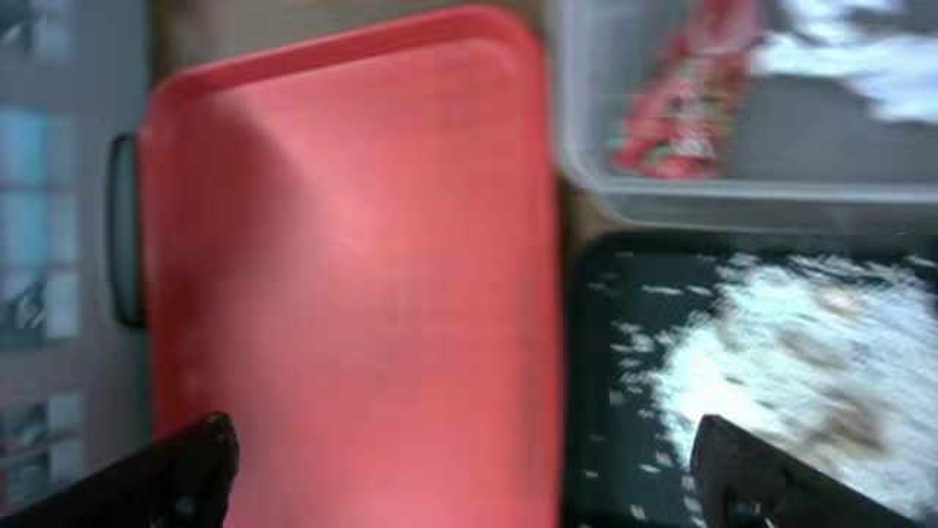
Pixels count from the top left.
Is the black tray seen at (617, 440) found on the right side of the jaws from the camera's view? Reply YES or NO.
YES
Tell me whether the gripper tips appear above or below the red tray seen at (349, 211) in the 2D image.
In the 2D image, the gripper tips are below the red tray seen at (349, 211).
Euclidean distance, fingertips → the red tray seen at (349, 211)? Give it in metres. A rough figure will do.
0.24 m from the fingertips.
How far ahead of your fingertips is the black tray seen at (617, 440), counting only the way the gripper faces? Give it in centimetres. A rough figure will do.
The black tray seen at (617, 440) is 13 cm ahead.
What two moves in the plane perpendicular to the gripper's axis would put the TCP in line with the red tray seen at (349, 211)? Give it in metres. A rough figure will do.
Aligning the claw with the red tray seen at (349, 211) in the tool frame takes 0.08 m to the left and 0.03 m down.
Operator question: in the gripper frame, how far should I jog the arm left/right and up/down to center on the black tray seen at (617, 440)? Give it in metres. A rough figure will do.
To line the gripper up with the black tray seen at (617, 440) in its own frame, it should move 0.08 m to the right and 0.13 m down.
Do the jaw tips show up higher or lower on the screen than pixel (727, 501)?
The jaw tips are higher in the frame.
